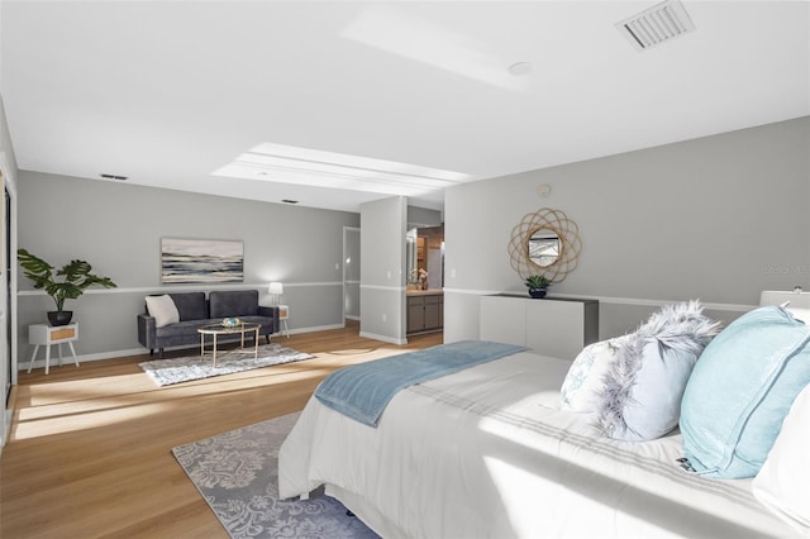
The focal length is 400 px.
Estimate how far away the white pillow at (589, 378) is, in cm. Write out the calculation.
Opposite edges: (611, 338), (580, 412)
True size ≈ 32.8 cm
Apparent size = sqrt((611 - 580)^2 + (412 - 338)^2) = 80 px
Distance from the camera = focal length * true size / apparent size = 400 * 32.8 / 80 = 164.0 cm
